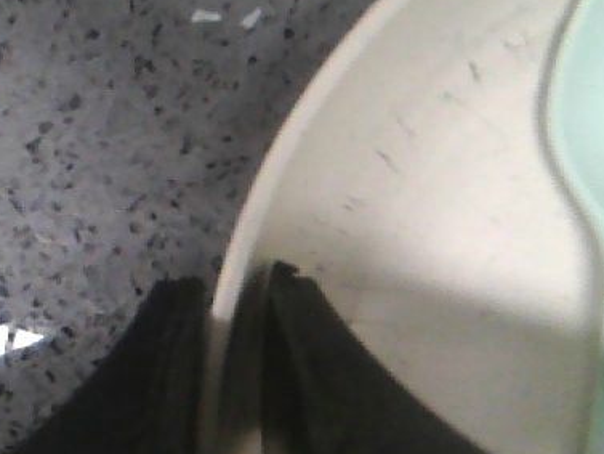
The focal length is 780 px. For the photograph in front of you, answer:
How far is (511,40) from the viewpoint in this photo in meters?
0.14

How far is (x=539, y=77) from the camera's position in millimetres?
145

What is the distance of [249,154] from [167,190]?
0.051 ft

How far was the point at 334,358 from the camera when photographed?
97 mm

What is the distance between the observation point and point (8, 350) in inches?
5.17

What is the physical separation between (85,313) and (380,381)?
0.06 meters

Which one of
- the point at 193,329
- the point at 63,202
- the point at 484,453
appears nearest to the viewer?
the point at 484,453

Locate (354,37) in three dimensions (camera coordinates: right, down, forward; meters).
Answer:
(0.009, -0.033, 0.134)

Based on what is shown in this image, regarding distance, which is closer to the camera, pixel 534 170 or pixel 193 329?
pixel 193 329

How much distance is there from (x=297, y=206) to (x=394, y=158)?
20 millimetres

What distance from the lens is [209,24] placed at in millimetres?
135

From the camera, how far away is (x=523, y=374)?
151 mm

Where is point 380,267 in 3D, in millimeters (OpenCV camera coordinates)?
(14, 7, 144)

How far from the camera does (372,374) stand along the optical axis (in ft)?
0.31

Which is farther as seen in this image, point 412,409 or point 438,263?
point 438,263

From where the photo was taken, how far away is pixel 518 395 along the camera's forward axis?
0.494ft

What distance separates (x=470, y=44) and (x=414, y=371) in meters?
0.06

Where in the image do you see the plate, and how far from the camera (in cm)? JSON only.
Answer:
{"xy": [439, 220], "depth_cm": 14.5}
